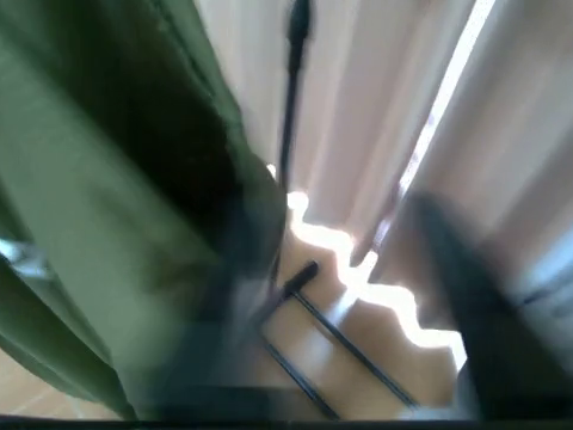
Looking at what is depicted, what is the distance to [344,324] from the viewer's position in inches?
39.32

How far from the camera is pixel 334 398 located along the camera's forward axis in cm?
89.9

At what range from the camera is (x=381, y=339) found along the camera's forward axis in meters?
0.977

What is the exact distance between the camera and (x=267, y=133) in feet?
3.713

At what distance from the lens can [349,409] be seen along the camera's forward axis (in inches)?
34.83

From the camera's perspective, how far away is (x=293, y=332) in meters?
0.987

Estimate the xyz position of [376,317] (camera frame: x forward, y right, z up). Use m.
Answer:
(1.010, 0.240, -0.270)

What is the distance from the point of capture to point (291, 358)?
37.41 inches

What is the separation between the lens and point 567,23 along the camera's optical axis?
46.5 cm

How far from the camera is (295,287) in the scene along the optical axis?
41.48 inches

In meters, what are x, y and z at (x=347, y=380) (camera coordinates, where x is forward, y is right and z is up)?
(0.922, 0.150, -0.399)

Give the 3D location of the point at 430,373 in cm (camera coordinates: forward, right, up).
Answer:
(93.3, 35.8, -39.3)
